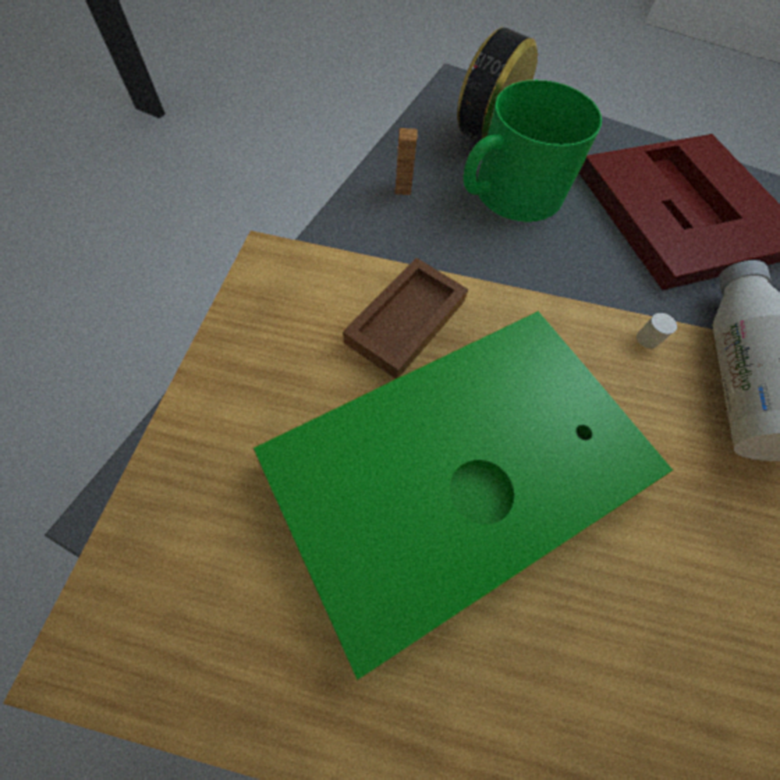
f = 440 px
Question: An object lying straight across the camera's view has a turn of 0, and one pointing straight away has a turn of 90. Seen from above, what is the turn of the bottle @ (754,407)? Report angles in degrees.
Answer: 79

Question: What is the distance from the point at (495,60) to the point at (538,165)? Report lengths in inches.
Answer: 4

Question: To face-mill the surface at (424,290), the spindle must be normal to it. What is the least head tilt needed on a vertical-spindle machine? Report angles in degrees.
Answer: 1

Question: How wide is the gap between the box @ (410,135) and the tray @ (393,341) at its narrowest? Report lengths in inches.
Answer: 3

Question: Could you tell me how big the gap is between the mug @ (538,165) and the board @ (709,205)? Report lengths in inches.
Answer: 1

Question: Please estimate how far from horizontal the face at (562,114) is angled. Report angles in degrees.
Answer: 90

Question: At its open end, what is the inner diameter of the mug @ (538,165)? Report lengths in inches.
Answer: 3

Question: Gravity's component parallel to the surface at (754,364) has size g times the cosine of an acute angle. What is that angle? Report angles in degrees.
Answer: 36

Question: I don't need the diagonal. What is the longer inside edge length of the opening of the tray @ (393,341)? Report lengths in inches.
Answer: 3

